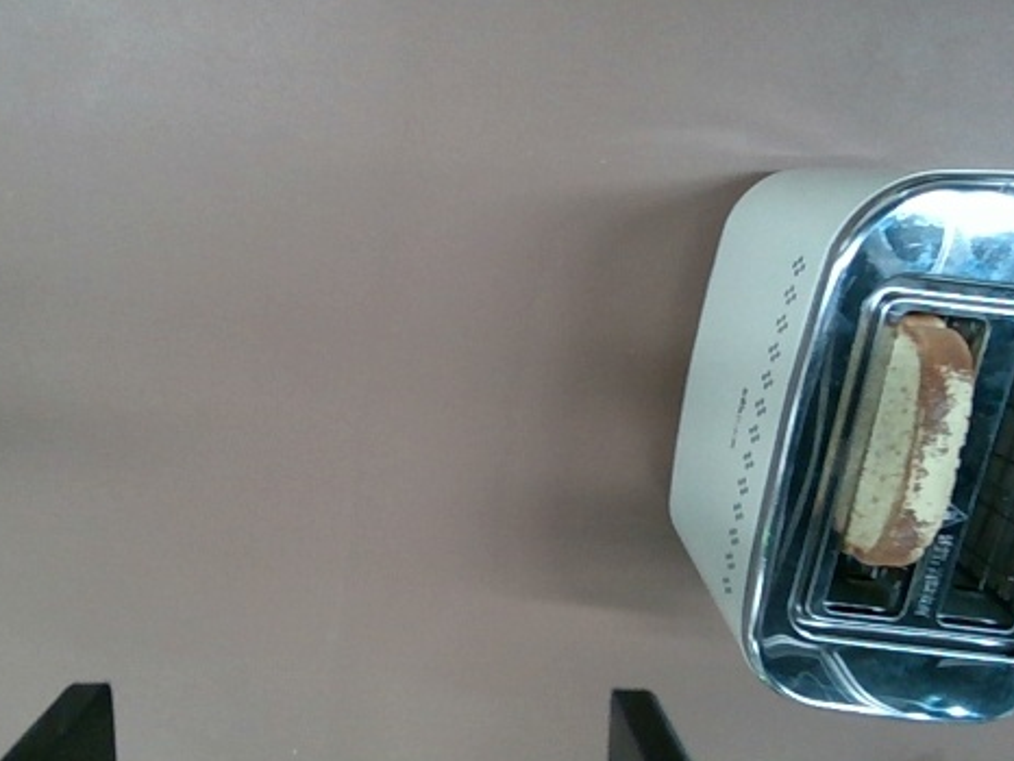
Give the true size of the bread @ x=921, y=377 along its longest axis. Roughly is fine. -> 102 mm
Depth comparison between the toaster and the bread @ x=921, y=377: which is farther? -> The toaster
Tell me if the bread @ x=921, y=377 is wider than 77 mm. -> No
